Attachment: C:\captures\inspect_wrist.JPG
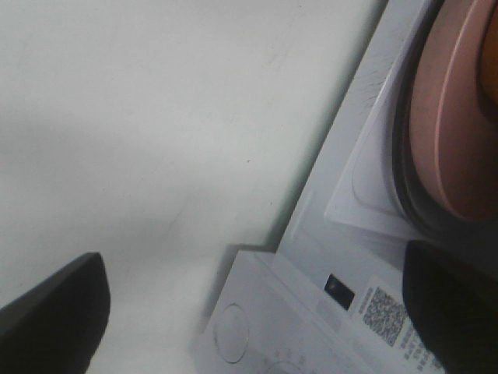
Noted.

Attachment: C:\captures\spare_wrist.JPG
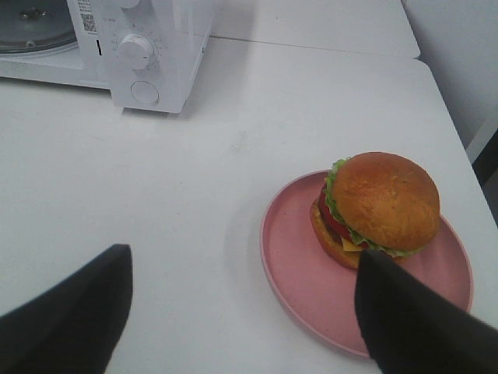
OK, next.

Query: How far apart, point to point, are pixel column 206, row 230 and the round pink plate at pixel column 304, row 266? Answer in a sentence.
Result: The distance from pixel column 206, row 230 to the round pink plate at pixel column 304, row 266 is 0.107 m.
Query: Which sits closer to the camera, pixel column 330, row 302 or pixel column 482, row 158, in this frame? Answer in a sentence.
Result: Between pixel column 330, row 302 and pixel column 482, row 158, the one more in the foreground is pixel column 330, row 302.
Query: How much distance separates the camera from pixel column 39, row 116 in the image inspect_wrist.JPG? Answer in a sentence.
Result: The depth of pixel column 39, row 116 in the image inspect_wrist.JPG is 0.197 m.
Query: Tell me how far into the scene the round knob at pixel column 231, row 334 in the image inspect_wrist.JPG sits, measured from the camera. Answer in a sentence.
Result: The round knob at pixel column 231, row 334 in the image inspect_wrist.JPG is at a depth of 0.247 m.
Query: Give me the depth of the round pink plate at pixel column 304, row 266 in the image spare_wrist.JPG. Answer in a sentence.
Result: From where the picture was taken, the round pink plate at pixel column 304, row 266 in the image spare_wrist.JPG is about 0.384 m away.
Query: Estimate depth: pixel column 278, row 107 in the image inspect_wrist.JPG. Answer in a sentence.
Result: From the lens, pixel column 278, row 107 in the image inspect_wrist.JPG is about 0.266 m away.
